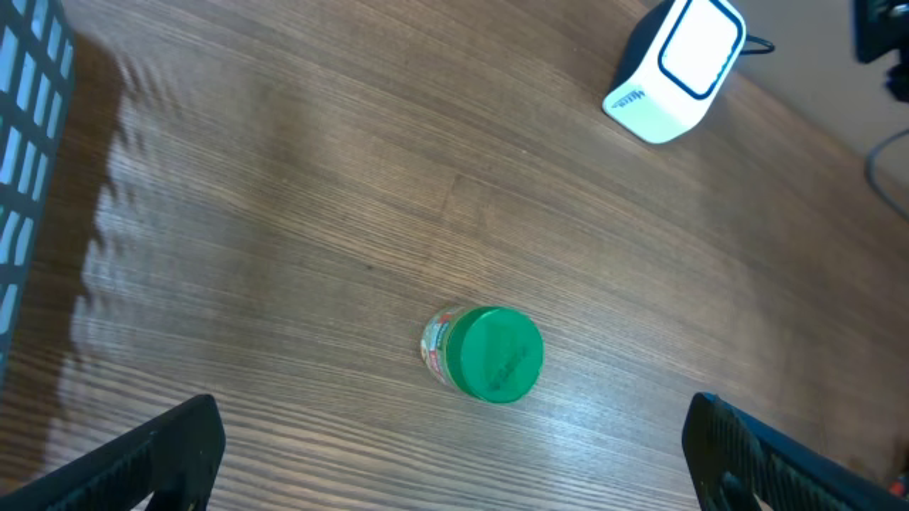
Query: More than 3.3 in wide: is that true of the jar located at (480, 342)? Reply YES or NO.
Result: NO
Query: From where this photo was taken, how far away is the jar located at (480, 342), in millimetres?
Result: 309 mm
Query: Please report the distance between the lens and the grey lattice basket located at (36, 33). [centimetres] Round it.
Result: 22 cm
